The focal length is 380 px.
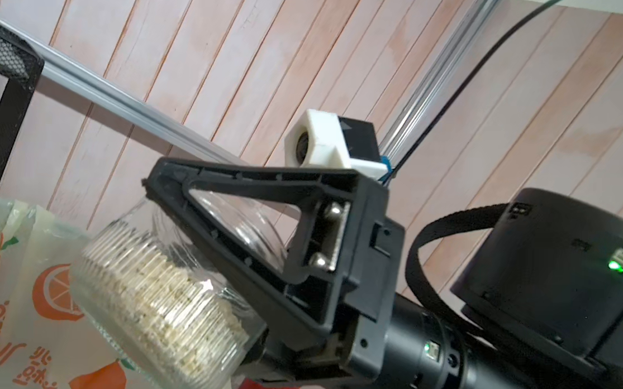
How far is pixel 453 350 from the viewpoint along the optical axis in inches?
6.42

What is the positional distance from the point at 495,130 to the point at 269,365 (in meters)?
0.82

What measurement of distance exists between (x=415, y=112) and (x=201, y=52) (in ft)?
1.76

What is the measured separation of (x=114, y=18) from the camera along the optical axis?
46.0cm

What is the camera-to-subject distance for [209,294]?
11.9 cm

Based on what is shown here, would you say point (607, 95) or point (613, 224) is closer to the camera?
point (613, 224)

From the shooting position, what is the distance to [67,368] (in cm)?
26.8

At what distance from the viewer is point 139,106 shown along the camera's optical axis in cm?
48.6

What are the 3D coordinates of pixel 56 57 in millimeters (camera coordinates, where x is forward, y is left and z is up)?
(398, 297, 153)

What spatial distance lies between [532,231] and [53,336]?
1.096 ft

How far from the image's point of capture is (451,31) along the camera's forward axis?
96.1cm

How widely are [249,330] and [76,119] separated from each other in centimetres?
46.9

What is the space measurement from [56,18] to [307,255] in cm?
46.8

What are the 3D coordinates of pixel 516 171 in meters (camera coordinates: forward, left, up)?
(0.826, -0.366, 0.034)

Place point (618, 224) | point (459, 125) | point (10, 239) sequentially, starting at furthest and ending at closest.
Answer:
point (459, 125) → point (10, 239) → point (618, 224)

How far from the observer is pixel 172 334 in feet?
0.36

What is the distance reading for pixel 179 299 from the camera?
0.11 metres

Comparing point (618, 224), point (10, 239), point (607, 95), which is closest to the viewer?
point (618, 224)

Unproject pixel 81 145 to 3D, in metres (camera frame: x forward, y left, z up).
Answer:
(0.481, 0.326, 0.067)

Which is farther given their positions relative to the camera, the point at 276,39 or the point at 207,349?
the point at 276,39

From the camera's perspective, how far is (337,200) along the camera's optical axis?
0.436 feet

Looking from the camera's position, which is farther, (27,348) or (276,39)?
(276,39)

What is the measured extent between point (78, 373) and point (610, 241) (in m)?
0.34
